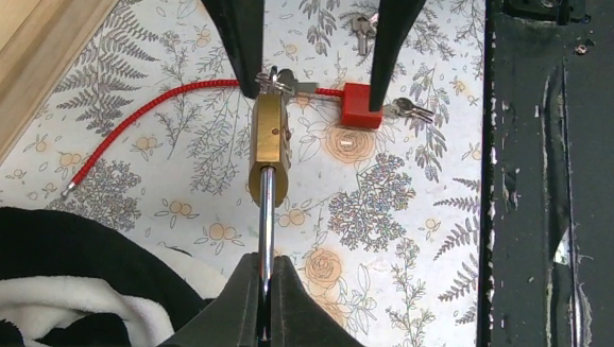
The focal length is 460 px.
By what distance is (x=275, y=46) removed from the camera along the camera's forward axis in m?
0.401

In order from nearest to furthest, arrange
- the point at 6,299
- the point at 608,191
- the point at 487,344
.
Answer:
the point at 6,299
the point at 487,344
the point at 608,191

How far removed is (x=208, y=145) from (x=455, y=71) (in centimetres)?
22.0

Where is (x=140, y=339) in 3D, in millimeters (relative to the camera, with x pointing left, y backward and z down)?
(89, -233, 89)

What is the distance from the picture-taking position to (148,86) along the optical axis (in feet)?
1.229

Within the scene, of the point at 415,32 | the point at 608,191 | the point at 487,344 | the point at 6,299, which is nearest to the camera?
the point at 6,299

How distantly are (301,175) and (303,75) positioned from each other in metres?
0.091

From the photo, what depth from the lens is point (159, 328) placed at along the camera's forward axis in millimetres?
229

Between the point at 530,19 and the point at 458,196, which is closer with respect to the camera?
the point at 458,196

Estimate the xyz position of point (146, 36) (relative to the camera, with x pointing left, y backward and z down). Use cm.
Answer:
(13.9, -39.2, -11.8)

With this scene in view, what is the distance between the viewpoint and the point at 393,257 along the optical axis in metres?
0.340

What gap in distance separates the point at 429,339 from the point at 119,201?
24.7 centimetres

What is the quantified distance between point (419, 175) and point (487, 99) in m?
0.096

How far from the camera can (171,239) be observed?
1.075 ft

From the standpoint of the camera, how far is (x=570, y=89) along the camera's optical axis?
0.408m

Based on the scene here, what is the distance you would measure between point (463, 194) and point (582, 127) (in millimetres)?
122

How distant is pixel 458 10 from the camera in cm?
43.4

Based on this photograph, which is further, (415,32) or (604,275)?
(415,32)

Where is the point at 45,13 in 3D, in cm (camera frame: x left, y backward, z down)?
(19.4, -33.1, -11.9)

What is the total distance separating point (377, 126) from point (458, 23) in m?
0.138

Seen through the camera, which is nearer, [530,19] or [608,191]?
[608,191]

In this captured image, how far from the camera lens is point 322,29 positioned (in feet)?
1.354

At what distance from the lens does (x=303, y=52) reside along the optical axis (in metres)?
0.401
